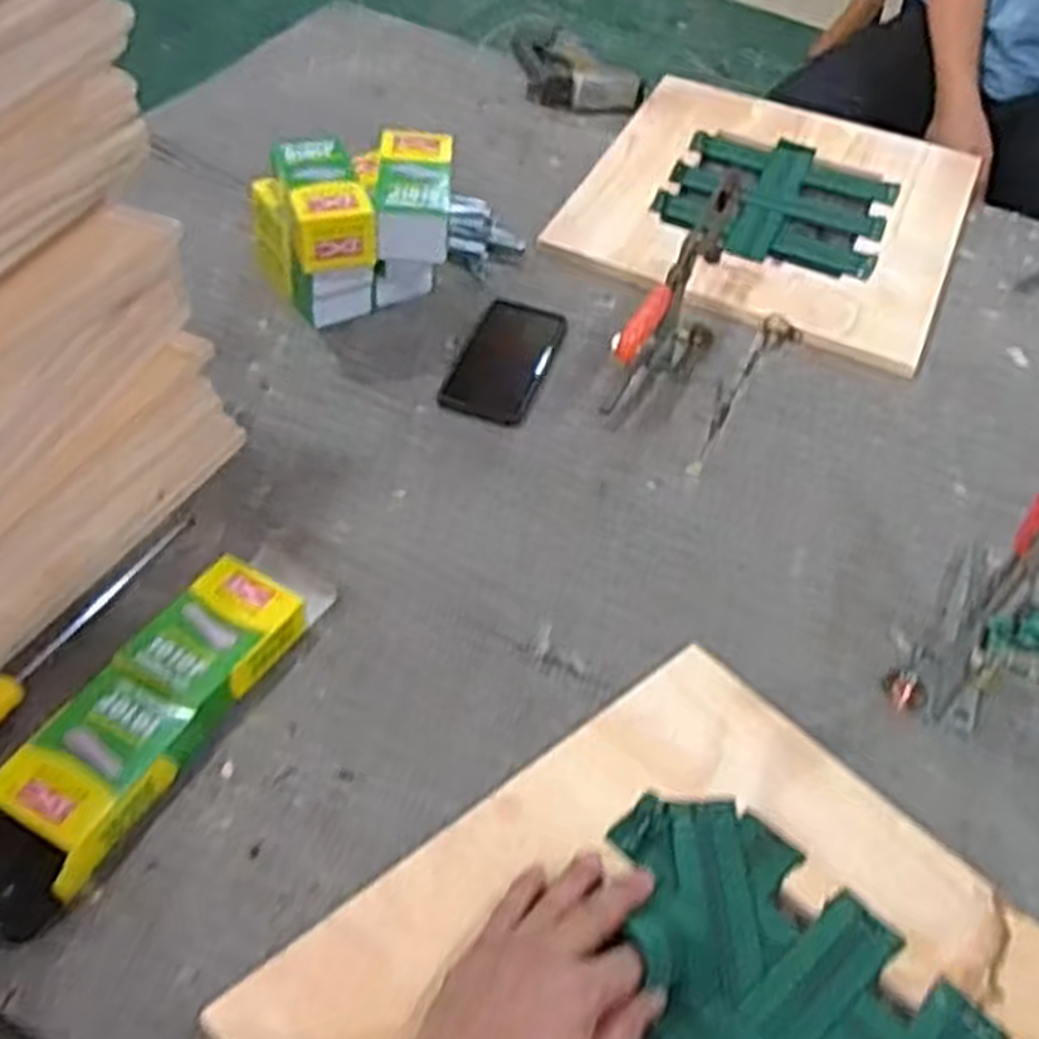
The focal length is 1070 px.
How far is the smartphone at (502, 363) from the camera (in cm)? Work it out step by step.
Edges: (530, 305), (473, 419)
Real size across the view ≈ 11.9 cm
Apparent size = √((530 − 473)² + (419 − 305)²) = 127 px
Distance from the camera = focal length × real size / apparent size = 1070 × 11.9 / 127 = 100.3 cm
